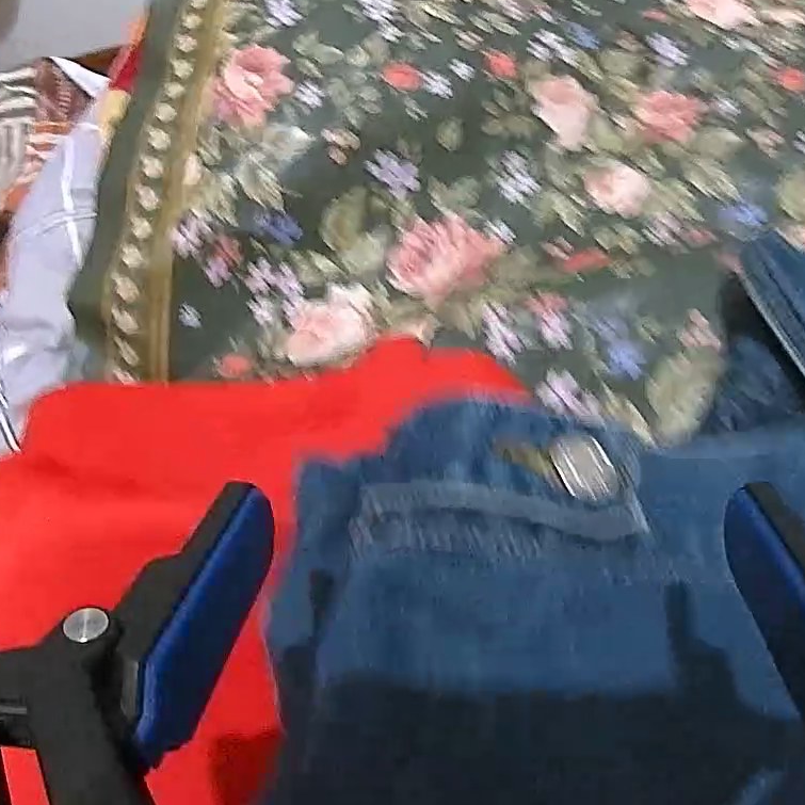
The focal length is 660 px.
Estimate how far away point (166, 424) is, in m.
0.223
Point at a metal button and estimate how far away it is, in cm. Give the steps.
Location: (588, 469)
Opposite edges: (562, 437), (605, 501)
Apparent span = sqrt((605 - 562)^2 + (501 - 437)^2) = 77 px
Actual span: about 2.0 cm
Depth = focal length * actual span / apparent span = 660 * 2.0 / 77 = 17.1 cm
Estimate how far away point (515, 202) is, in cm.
37.9
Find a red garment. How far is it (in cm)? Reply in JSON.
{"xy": [113, 475], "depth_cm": 19.0}
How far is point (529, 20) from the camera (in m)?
0.413
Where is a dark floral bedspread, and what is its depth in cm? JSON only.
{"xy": [510, 132], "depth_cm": 38.4}
